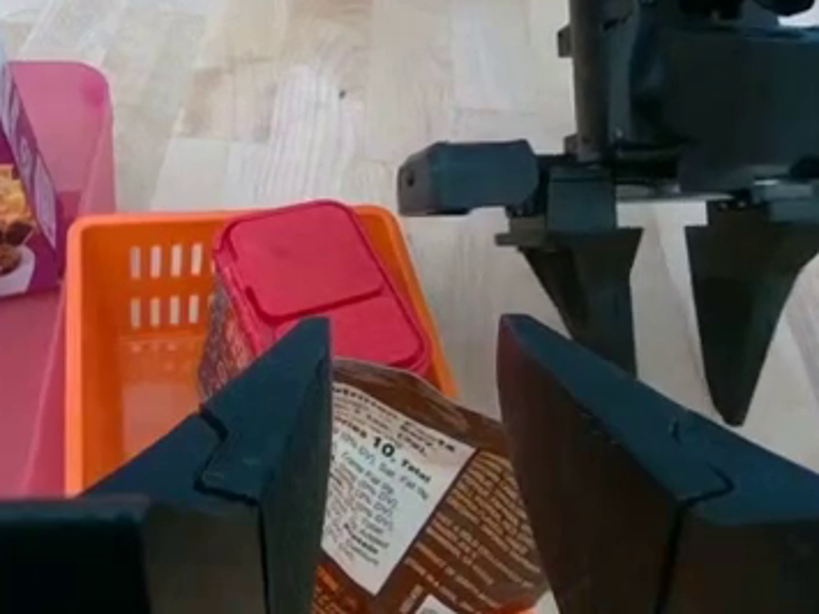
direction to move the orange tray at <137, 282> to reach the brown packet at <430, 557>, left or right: right
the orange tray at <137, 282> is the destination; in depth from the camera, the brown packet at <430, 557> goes farther
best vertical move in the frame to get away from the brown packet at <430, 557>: up
